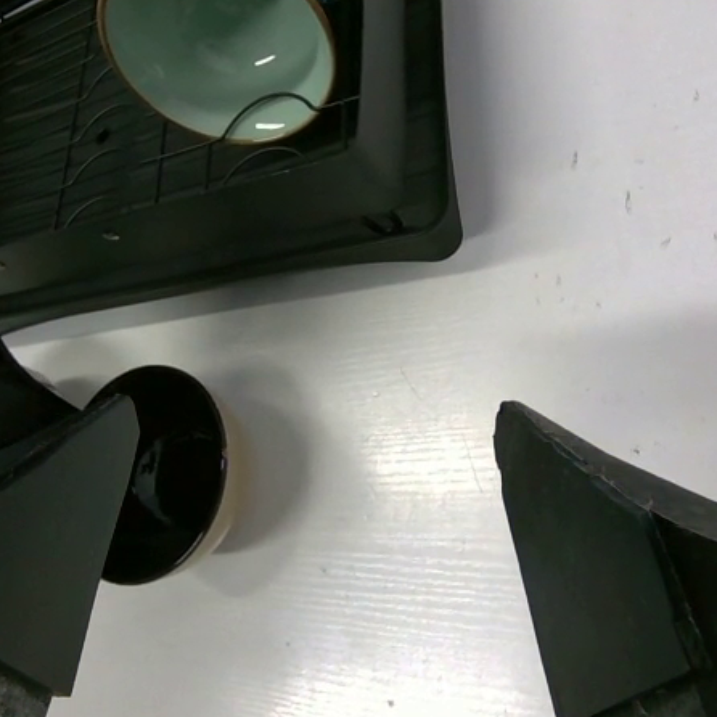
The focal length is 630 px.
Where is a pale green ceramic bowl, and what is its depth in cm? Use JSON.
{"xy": [204, 32], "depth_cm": 33.4}
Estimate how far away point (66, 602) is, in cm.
11.3
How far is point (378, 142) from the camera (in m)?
0.28
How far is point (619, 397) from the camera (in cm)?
28.8
